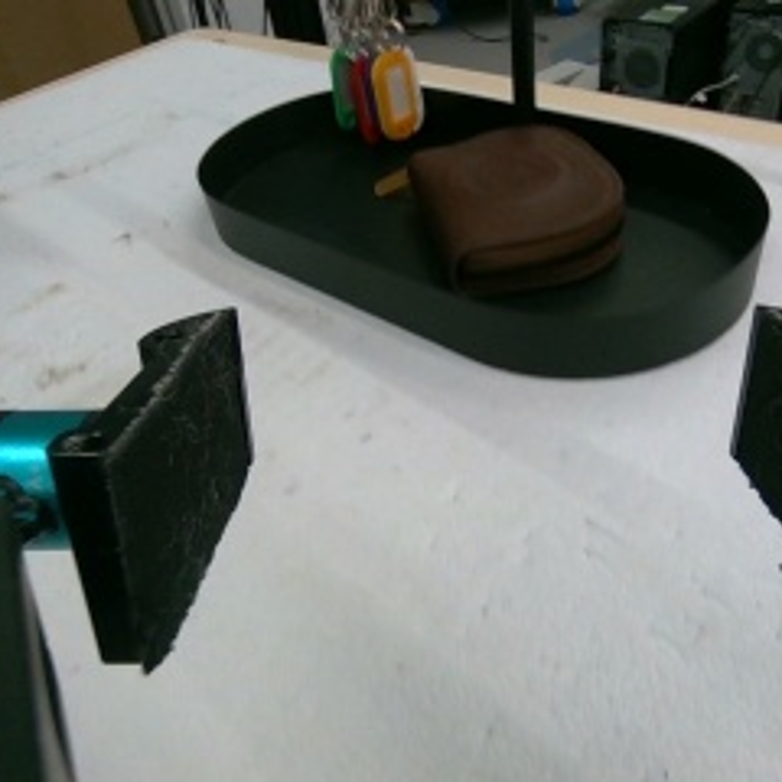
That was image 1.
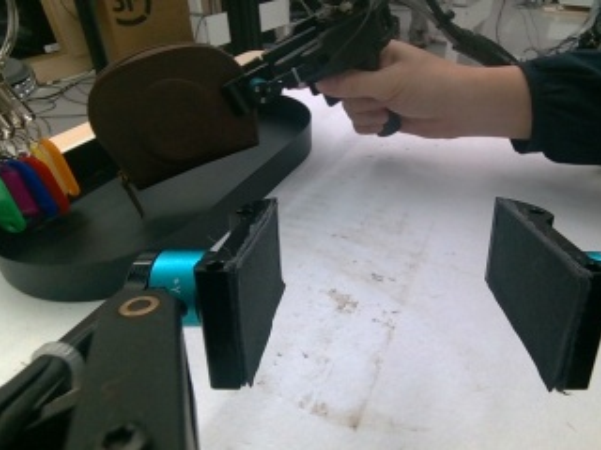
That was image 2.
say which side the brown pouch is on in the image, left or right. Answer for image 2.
Left
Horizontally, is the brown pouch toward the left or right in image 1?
Right
